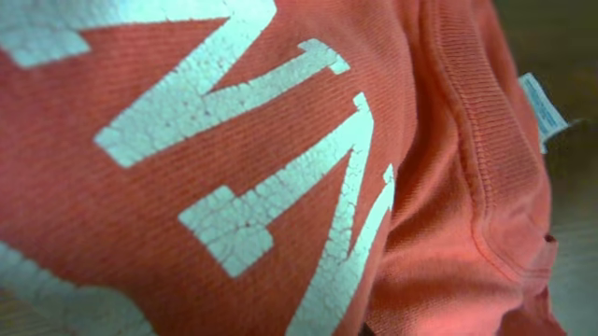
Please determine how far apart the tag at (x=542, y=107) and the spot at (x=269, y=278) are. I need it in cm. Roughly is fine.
20 cm
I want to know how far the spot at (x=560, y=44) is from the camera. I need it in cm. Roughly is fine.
18 cm
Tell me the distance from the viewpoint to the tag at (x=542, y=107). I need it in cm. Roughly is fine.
18 cm
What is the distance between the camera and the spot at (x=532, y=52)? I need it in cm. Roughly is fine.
18 cm
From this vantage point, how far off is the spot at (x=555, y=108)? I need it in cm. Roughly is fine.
19 cm
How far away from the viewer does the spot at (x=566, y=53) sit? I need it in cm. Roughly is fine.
19 cm
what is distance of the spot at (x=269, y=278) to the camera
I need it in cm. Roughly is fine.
6 cm
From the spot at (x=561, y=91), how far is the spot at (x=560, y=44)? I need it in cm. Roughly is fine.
3 cm
